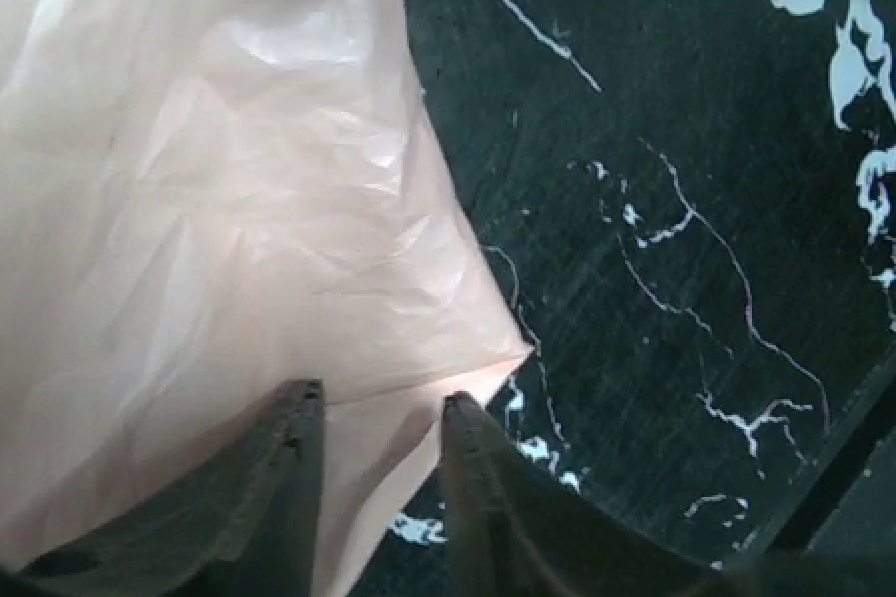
Which way must you shift to be aligned with the tan paper seen at (7, 187): left or right? Answer: Left.
What's the range from the camera to the tan paper seen at (7, 187)? Answer: It's 11.5 cm away.
